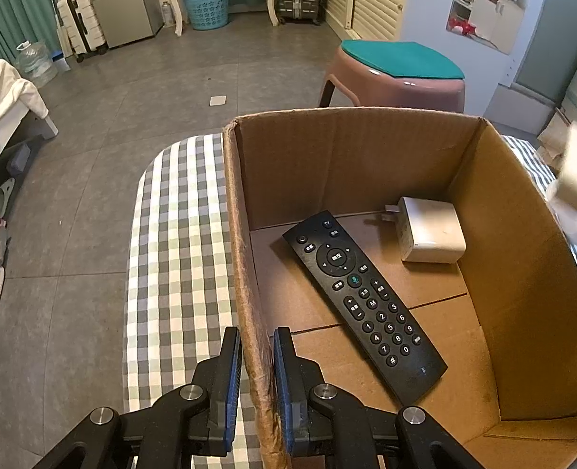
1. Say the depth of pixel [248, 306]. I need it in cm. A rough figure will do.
10
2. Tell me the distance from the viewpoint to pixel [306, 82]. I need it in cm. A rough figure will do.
129
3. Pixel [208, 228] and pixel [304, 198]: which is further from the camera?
pixel [208, 228]
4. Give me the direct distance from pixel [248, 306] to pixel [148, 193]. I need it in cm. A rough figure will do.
22
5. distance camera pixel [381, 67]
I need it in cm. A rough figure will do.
50
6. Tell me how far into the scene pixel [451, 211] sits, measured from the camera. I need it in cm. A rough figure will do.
22
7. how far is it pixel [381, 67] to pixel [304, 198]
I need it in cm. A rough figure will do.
46
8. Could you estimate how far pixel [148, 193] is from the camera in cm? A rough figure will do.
27
